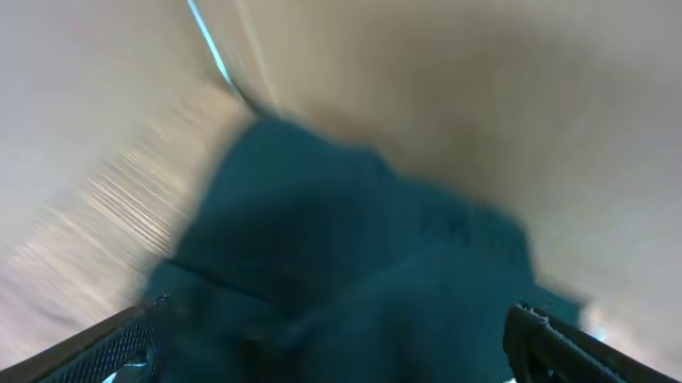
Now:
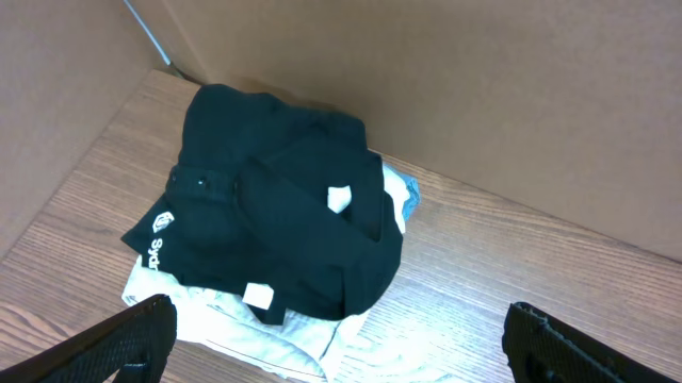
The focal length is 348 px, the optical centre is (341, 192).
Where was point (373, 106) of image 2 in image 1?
[562, 211]
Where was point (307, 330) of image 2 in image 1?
out of view
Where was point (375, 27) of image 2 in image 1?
out of view
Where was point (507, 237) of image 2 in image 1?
out of view
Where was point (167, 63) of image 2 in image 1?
[225, 78]
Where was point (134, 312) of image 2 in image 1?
on the gripper
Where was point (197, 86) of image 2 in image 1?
[256, 115]
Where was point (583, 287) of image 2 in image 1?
out of view
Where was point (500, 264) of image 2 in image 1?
out of view
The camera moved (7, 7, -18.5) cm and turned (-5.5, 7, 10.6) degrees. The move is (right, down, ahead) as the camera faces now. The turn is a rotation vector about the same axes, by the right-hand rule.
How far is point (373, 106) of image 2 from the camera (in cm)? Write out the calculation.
Match in image 1: (562, 211)
Lens distortion: small
Corrected for the turn = (562, 211) rotated by (5.5, -7, -10.6) degrees = (504, 143)
Disparity in x = 504 - 373 = 131 px
Pixels from centre = 504 - 341 = 163 px
Depth = (focal length * move right - pixels from centre * move ahead) / disparity = (348 * 7 - 163 * (-18.5)) / 131 = (2436 - (-3015.5)) / 131 = 5451.5 / 131 = 41.6 cm
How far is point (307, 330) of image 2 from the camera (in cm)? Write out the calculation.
Match in image 1: out of view, so can't triangulate
Estimated depth: about 34.2 cm
